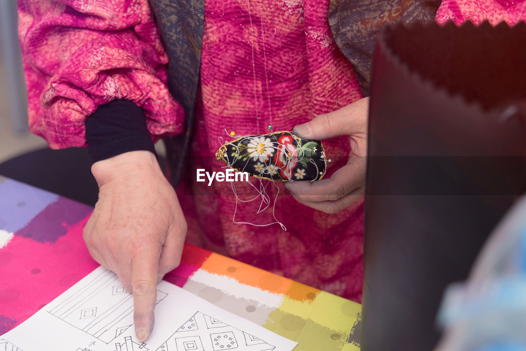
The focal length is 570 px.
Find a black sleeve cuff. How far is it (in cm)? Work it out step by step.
Position in the image: (116, 130)
Opposite edges: (86, 139), (146, 122)
Apparent span = sqrt((146 - 86)^2 + (139 - 122)^2) = 62 px
Physical span: about 6.5 cm
Depth = focal length * physical span / apparent span = 570 * 6.5 / 62 = 59.8 cm
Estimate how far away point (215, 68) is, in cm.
63.3
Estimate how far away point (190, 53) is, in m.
0.65
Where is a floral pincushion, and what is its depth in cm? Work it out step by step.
Position in the image: (275, 157)
Opposite edges: (215, 152), (326, 162)
Apparent span = sqrt((326 - 215)^2 + (162 - 152)^2) = 111 px
Physical span: about 10.9 cm
Depth = focal length * physical span / apparent span = 570 * 10.9 / 111 = 56.0 cm
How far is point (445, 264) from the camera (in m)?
0.32
